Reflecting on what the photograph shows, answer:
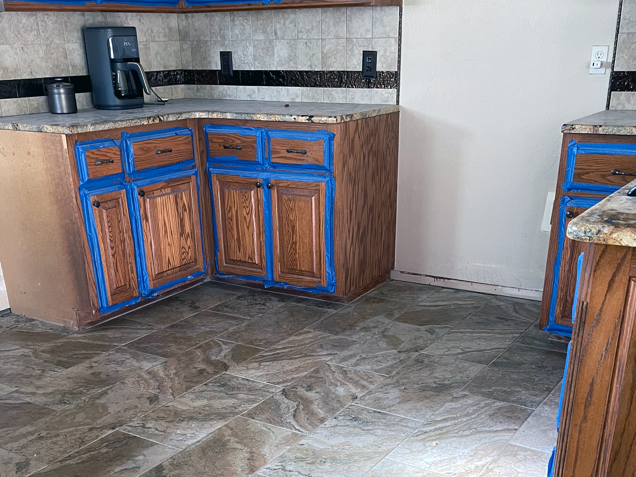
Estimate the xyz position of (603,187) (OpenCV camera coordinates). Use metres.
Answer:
(1.09, -0.20, 2.43)

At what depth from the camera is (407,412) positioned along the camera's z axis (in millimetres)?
2190

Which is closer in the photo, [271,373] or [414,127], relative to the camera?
[271,373]

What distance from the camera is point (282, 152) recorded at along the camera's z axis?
301 centimetres

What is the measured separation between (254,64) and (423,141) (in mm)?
1065

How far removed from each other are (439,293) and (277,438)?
1489 mm

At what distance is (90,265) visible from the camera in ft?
9.12

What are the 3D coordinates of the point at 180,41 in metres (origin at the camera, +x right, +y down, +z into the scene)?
(-0.82, -1.18, 3.79)

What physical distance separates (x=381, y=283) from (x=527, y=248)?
0.78 meters

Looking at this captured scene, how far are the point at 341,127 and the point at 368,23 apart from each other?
0.72 meters

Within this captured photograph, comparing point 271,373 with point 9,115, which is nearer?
point 271,373

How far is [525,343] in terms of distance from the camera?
8.83 ft

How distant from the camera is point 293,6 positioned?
3116 millimetres

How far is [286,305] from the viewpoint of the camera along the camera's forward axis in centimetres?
315

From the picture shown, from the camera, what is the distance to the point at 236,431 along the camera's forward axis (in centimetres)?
210

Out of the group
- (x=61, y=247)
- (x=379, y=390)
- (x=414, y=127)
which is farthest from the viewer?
(x=414, y=127)

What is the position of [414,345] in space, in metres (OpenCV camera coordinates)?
(0.41, 0.45, 2.70)

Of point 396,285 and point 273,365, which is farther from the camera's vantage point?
point 396,285

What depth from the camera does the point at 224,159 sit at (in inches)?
125

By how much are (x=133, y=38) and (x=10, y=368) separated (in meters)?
1.67

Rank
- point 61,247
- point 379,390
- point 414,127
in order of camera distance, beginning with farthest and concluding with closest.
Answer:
1. point 414,127
2. point 61,247
3. point 379,390

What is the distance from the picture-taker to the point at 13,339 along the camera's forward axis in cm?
281

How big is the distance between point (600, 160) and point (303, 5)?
157 cm
